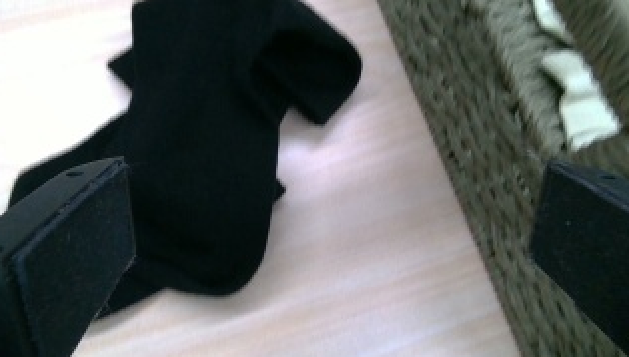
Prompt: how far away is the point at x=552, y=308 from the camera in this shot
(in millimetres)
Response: 175

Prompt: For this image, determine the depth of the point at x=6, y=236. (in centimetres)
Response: 6.3

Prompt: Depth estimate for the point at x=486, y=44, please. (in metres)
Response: 0.169

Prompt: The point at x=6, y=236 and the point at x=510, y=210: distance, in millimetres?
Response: 176

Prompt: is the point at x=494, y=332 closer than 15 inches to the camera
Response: yes

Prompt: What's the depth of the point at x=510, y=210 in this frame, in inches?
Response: 7.2

